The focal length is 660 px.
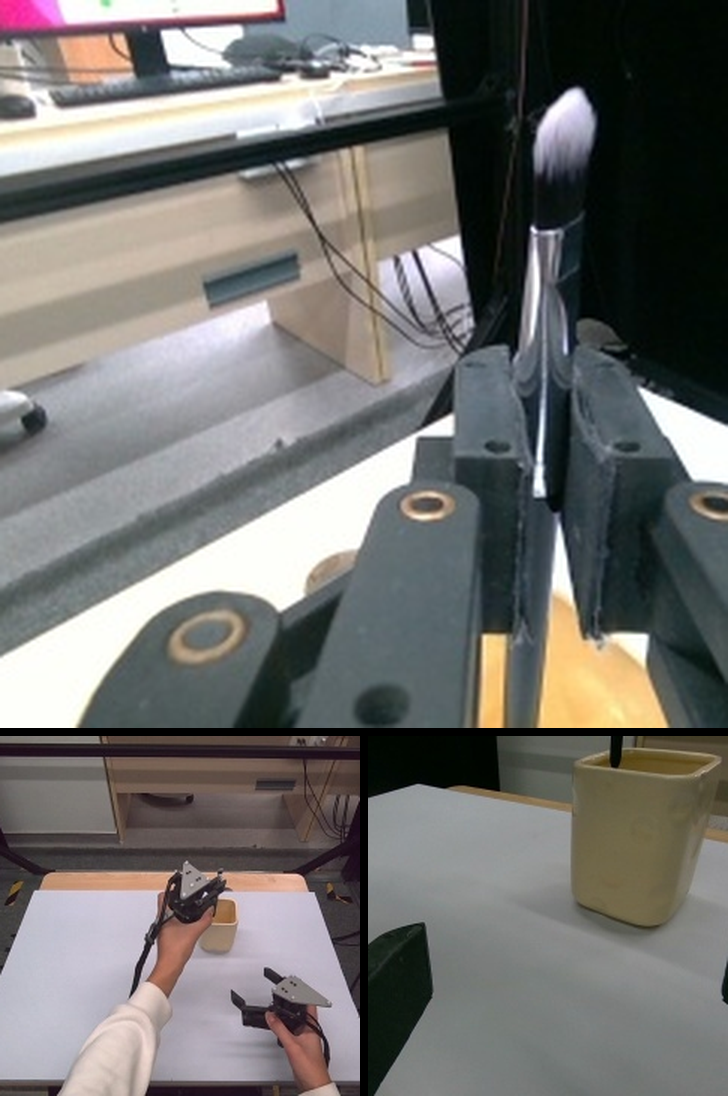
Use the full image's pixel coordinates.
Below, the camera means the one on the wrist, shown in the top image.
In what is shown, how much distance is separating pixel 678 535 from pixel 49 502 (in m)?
1.644

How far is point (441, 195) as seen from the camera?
162.4cm

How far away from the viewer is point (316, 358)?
1931 mm

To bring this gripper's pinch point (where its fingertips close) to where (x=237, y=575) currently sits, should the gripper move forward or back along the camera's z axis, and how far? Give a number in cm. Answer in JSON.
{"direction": "forward", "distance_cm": 28.5}

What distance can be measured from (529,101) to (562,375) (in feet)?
3.902

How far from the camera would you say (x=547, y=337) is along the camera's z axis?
0.281ft

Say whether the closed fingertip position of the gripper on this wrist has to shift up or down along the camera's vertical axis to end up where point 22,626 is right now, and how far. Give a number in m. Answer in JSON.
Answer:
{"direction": "down", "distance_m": 0.443}

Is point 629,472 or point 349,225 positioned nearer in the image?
point 629,472

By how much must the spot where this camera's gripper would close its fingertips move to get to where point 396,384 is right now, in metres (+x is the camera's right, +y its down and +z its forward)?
(0.062, 0.044, 1.638)

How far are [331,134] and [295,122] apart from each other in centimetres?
23.3

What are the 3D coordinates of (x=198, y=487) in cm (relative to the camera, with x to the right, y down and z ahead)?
(-34.8, 26.5, 149.2)

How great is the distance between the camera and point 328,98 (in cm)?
131.4

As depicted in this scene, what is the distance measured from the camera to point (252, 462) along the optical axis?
1.543 metres

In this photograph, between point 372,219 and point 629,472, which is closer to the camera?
point 629,472

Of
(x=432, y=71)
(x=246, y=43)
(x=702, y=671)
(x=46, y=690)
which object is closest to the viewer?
(x=702, y=671)

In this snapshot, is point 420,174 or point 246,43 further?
point 246,43

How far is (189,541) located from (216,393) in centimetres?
55.6

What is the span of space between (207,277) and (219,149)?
45.7 centimetres

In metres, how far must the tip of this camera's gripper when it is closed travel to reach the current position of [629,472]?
0.039

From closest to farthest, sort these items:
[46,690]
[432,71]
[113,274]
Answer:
1. [46,690]
2. [113,274]
3. [432,71]

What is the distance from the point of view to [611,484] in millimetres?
73

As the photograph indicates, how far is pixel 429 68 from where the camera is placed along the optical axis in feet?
4.698

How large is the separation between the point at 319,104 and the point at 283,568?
109.6 centimetres

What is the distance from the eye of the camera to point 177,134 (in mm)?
1172

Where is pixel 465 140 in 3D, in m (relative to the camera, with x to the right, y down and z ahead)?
(0.193, -0.420, 1.223)

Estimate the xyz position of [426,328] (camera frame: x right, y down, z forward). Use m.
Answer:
(0.183, -0.100, 1.888)

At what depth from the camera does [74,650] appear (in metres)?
0.369
